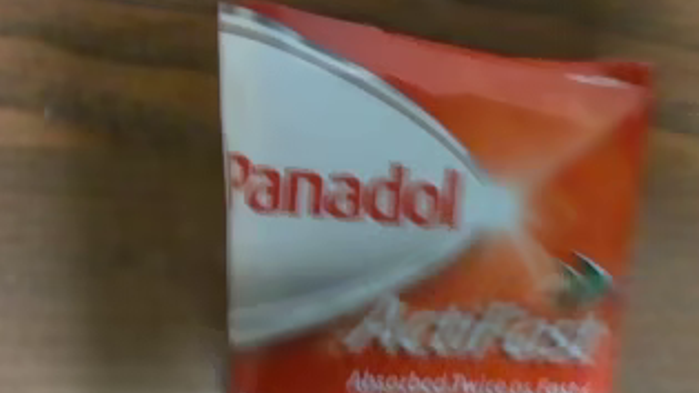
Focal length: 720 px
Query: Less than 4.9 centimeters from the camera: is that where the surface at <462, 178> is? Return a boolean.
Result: false
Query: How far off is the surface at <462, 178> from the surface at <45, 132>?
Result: 8.4 centimeters
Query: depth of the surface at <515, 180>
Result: 11.0 centimeters
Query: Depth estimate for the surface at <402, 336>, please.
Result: 10.9 centimeters
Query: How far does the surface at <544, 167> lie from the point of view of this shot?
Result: 11.0 centimeters
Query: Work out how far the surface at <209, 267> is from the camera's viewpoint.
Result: 14.9 centimeters
